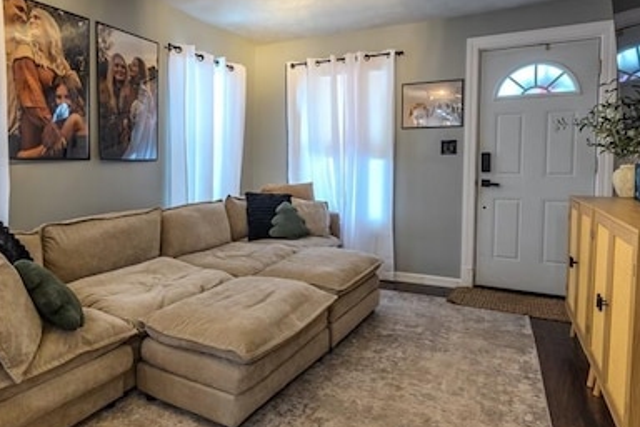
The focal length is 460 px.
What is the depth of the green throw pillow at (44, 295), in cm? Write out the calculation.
Edges: (30, 259), (68, 331)
True size ≈ 32.3 cm
Size in the image = √((68 - 30)² + (331 - 259)²) = 81 px
Distance from the camera = focal length · true size / size in the image = 460 · 32.3 / 81 = 183.4 cm
